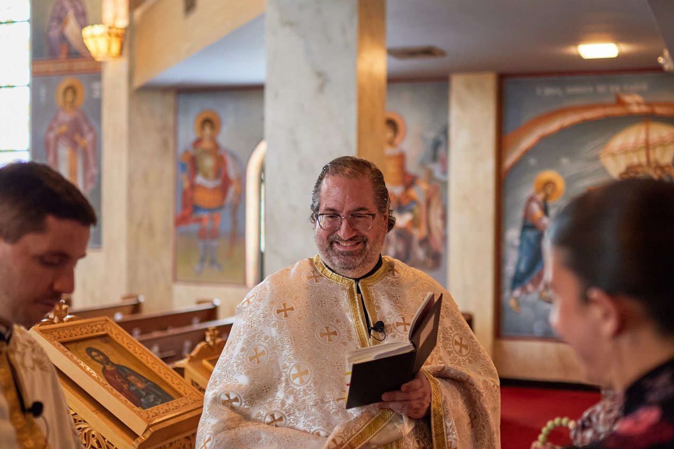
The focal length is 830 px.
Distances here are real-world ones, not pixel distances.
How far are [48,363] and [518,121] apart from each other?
8921 millimetres

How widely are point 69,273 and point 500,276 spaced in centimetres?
892

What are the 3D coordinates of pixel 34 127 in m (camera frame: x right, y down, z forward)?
(-4.32, -1.39, 11.98)

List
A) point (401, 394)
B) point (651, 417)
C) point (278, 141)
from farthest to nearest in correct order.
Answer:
point (278, 141) → point (401, 394) → point (651, 417)

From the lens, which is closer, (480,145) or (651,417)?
(651,417)

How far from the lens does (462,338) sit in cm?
297

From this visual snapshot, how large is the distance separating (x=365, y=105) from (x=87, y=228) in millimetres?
3989

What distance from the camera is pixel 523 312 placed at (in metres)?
10.1

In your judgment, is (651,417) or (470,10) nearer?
(651,417)

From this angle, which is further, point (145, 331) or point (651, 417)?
point (145, 331)

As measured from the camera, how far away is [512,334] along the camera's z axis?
10156 mm

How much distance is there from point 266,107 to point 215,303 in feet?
10.9

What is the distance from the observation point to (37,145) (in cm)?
1200

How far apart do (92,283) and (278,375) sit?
929 cm

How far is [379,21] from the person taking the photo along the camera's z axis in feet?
19.0

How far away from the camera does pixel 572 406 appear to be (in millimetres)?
9172

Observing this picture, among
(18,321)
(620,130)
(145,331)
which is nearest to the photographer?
(18,321)

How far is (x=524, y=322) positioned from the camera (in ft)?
33.3

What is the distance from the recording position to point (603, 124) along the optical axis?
9835 millimetres

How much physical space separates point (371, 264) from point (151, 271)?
9132 mm

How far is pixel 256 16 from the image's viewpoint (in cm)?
671

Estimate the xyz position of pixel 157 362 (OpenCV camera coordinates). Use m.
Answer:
(-0.81, 0.62, 3.75)

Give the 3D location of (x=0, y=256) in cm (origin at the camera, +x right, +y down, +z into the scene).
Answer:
(-65, 6, 162)
